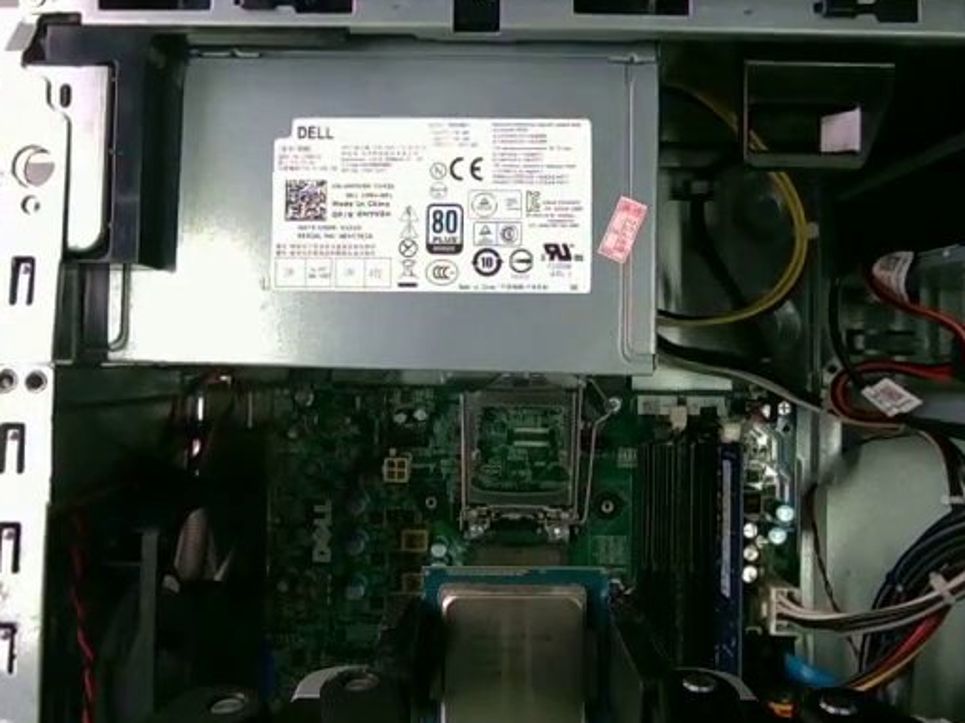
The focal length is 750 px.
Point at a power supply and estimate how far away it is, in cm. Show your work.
Location: (417, 211)
Edge pixels: (180, 200), (617, 209)
Span in pixels = √((617 - 180)² + (209 - 200)²) = 437 px
True span ≈ 10.6 cm
Distance from the camera = focal length × true span / span in pixels = 750 × 10.6 / 437 = 18.2 cm
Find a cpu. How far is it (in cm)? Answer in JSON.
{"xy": [513, 667], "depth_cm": 14.9}
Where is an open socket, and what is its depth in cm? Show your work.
Location: (523, 447)
Edge pixels: (522, 388), (522, 517)
Span in pixels = 517 - 388 = 129 px
True span ≈ 5.4 cm
Distance from the camera = focal length × true span / span in pixels = 750 × 5.4 / 129 = 31.4 cm
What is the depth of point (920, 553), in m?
0.264
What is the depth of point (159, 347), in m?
0.181
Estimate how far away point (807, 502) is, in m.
0.323
